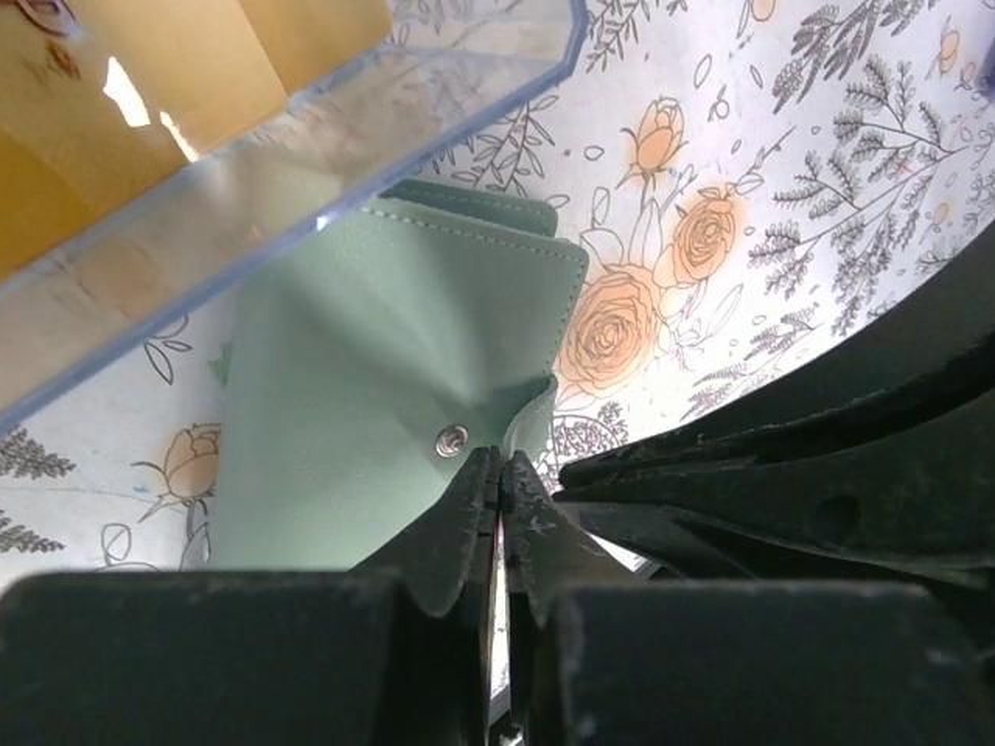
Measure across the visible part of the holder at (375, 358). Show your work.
Physical size ≈ 7.7 cm
Edge pixels: (231, 362), (549, 408)
Size in the image = √((549 − 231)² + (408 − 362)²) = 321 px
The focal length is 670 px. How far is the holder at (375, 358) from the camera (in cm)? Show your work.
Depth = focal length × physical size ÷ size in the image = 670 × 7.7 ÷ 321 = 16.1 cm
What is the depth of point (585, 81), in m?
0.16
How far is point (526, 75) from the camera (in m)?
0.15
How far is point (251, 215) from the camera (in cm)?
13.1
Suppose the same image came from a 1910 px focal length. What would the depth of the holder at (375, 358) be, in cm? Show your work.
Depth = focal length × physical size ÷ size in the image = 1910 × 7.7 ÷ 321 = 45.8 cm
